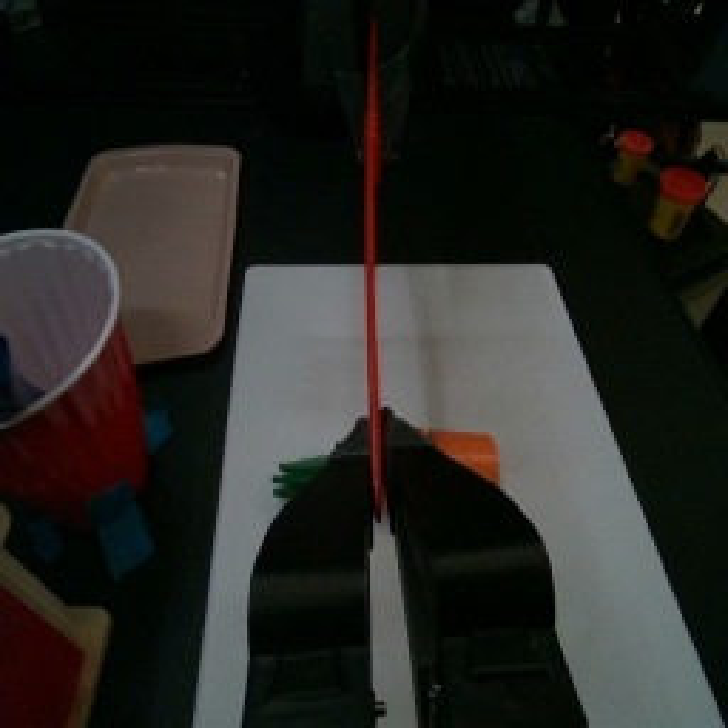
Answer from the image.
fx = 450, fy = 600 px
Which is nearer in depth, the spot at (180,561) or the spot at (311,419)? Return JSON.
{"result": "spot at (180,561)"}
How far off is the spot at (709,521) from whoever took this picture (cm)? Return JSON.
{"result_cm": 28.6}
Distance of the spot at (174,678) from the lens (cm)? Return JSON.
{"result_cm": 23.0}
